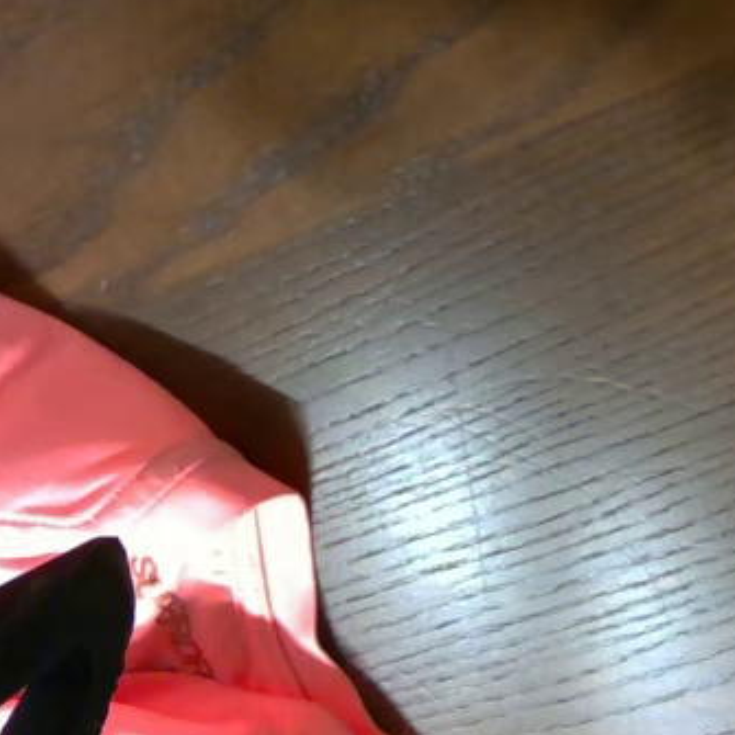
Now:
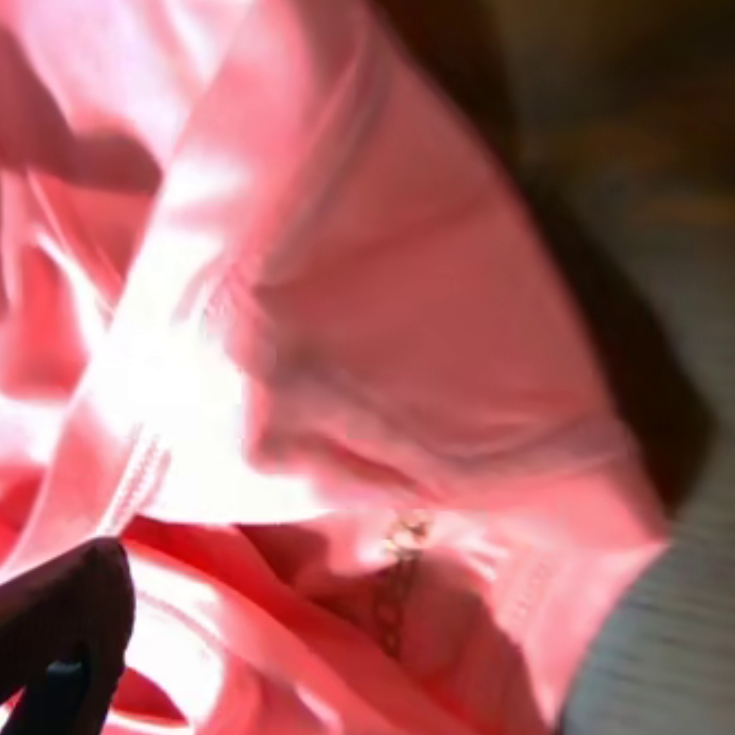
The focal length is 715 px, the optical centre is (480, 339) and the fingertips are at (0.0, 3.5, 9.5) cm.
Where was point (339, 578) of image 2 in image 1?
[139, 644]
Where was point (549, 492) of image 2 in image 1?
[159, 510]
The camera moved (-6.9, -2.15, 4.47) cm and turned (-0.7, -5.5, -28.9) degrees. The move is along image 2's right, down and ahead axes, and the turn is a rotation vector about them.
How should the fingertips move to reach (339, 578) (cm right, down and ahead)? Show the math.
In image 1: (139, 644)
Lens distortion: small
With the camera's turn undone = (139, 644) rotated by (0.7, 5.5, 28.9) degrees = (123, 444)
Disparity in x = 123 - 339 = -216 px
Pixels from centre = 123 - 480 = -357 px
Depth = (focal length * move right - pixels from centre * move ahead) / disparity = (715 * (-6.9) - (-357) * 4.47) / (-216) = (-4933.5 - (-1595.79)) / (-216) = -3337.71 / (-216) = 15.5 cm
Right of the camera = (x - centre x) * depth / focal length = (339 - 480) * 15.5 / 715 = -3.1 cm
Down from the camera = (y - centre y) * depth / focal length = (578 - 339) * 15.5 / 715 = 5.2 cm
From the fingertips = (right, down, depth) - fingertips = (-3.1, 5.2, 15.5) - (0.0, 3.5, 9.5) = (-3.1, 1.7, 6.0) cm
Is that point where the fingertips would close? no
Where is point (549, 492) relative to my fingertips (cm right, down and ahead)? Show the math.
In image 1: (159, 510)
Lens distortion: small
With the camera's turn undone = (159, 510) rotated by (0.7, 5.5, 28.9) degrees = (198, 342)
Disparity in x = 198 - 549 = -351 px
Pixels from centre = 198 - 480 = -282 px
Depth = (focal length * move right - pixels from centre * move ahead) / disparity = (715 * (-6.9) - (-282) * 4.47) / (-351) = (-4933.5 - (-1260.54)) / (-351) = -3672.96 / (-351) = 10.5 cm
Right of the camera = (x - centre x) * depth / focal length = (549 - 480) * 10.5 / 715 = 1.0 cm
Down from the camera = (y - centre y) * depth / focal length = (492 - 339) * 10.5 / 715 = 2.2 cm
From the fingertips = (right, down, depth) - fingertips = (1.0, 2.2, 10.5) - (0.0, 3.5, 9.5) = (1.0, -1.3, 1.0) cm
Is that point where the fingertips would close? maybe
